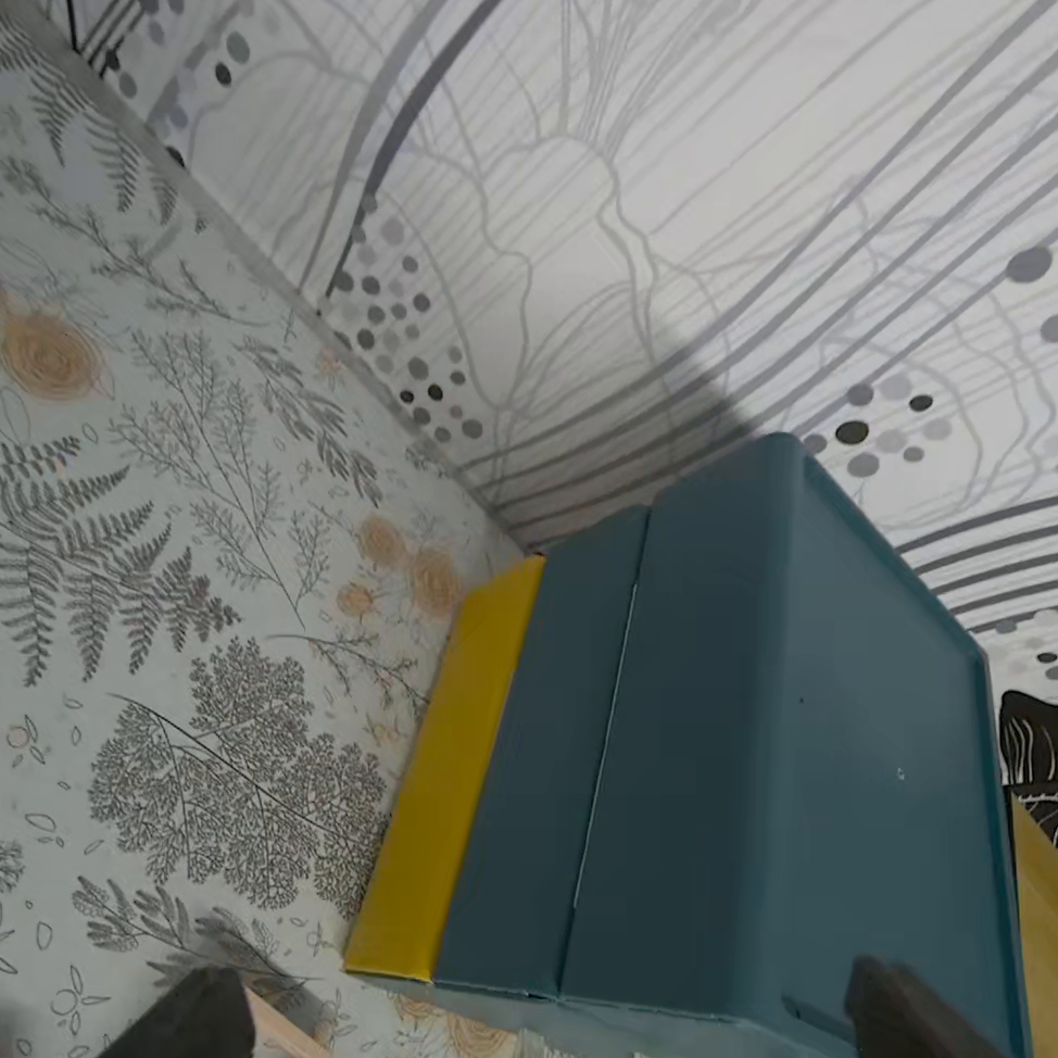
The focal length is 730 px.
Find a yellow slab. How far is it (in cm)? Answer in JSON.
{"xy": [394, 944], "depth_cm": 31.4}
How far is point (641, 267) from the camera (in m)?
0.37
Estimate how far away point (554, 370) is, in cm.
43.7
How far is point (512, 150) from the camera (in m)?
0.34
